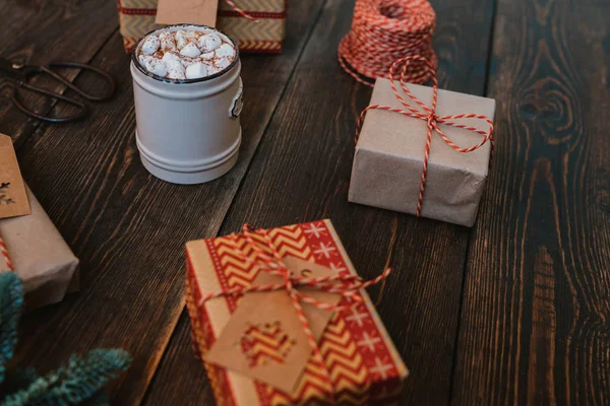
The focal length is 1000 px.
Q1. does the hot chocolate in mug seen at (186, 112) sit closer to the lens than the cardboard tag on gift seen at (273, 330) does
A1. no

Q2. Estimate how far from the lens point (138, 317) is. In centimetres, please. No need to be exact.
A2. Estimated at 68 centimetres.

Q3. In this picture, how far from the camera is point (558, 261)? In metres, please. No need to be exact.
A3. It's about 0.76 metres away.

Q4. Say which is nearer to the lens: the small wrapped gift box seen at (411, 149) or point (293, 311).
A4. The nearer one is point (293, 311).

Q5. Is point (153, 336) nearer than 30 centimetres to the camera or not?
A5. no

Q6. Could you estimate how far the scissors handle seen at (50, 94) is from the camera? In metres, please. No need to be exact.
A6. It's roughly 0.84 metres from the lens.

